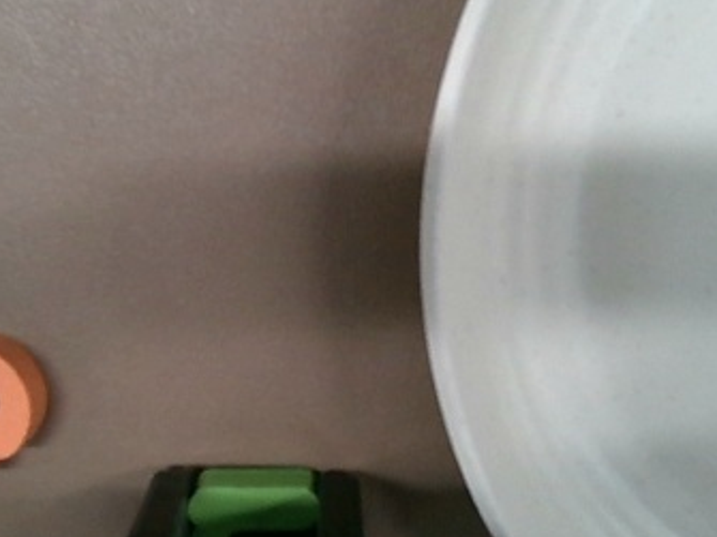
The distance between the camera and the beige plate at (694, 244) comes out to 146 millimetres.
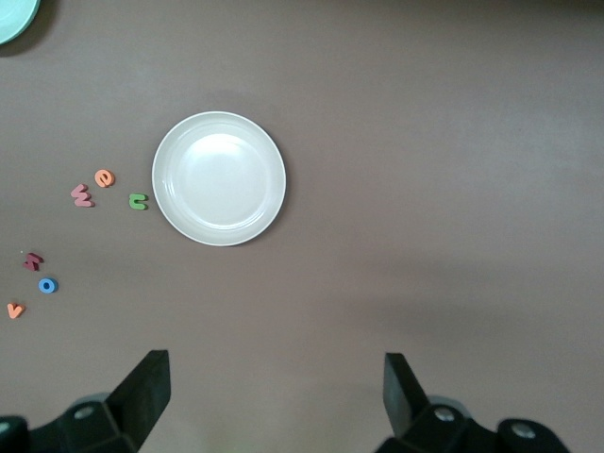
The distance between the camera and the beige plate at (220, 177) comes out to 560 millimetres.
